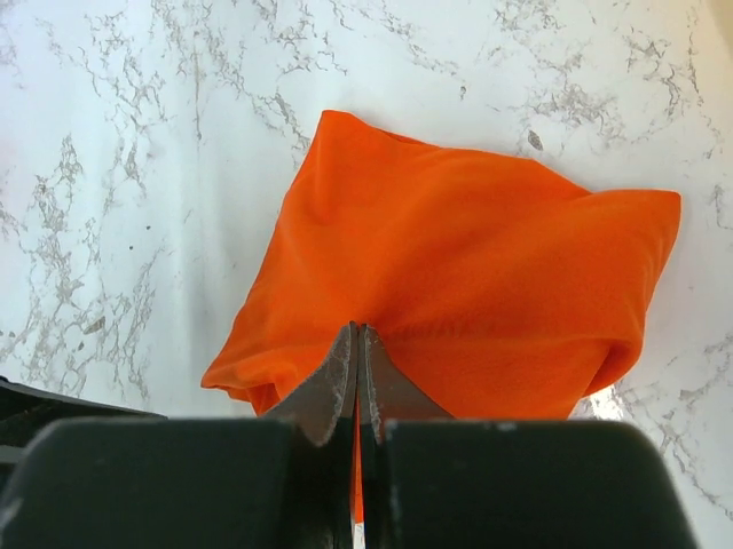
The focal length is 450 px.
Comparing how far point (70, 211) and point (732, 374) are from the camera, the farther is point (70, 211).
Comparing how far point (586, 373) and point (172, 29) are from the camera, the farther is point (172, 29).
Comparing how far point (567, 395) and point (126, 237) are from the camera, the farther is point (126, 237).
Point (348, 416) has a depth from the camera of 79 millimeters.
